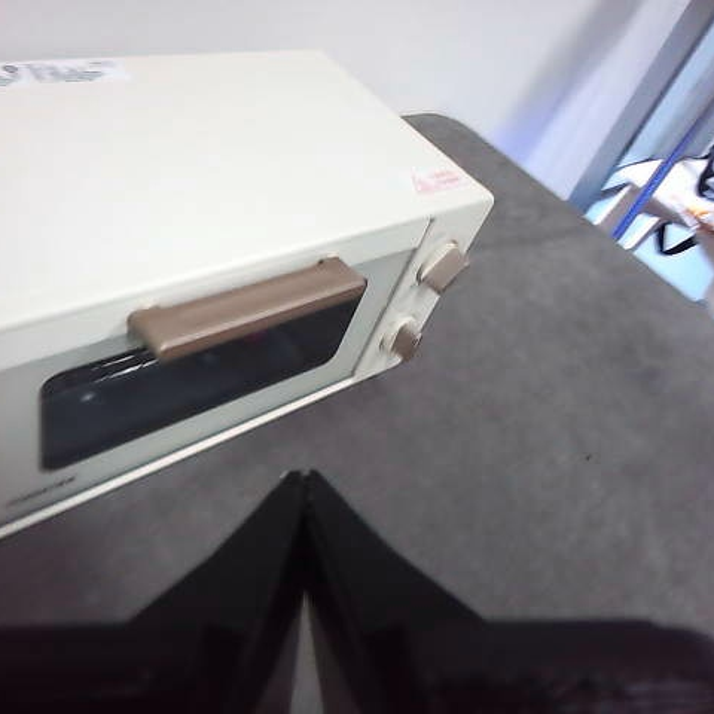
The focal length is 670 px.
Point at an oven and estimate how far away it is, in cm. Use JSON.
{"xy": [159, 253], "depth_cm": 33.3}
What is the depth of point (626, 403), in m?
0.682
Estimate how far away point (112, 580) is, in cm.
42.9
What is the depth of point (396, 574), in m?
0.089
